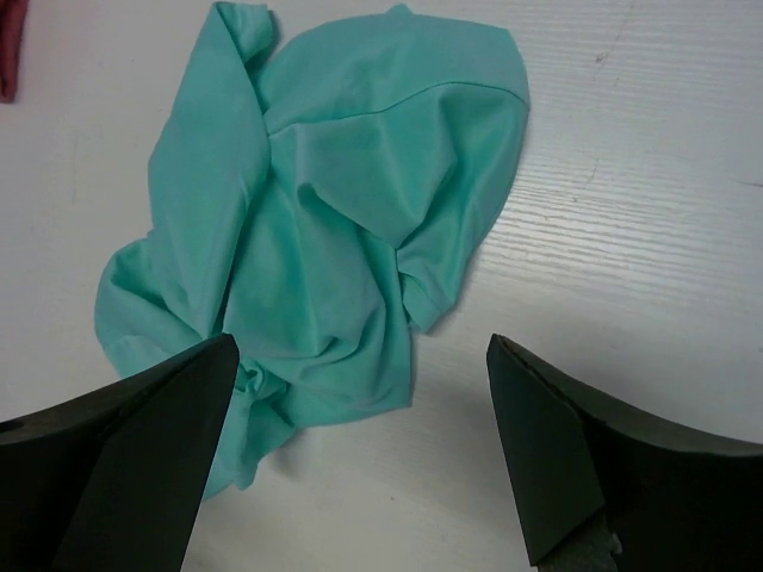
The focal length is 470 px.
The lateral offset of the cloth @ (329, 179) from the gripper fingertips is 20 millimeters left.
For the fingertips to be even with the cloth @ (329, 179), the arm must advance 107 millimeters.
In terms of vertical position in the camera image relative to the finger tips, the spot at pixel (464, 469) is further down.
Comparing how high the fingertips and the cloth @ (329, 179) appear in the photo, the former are lower.
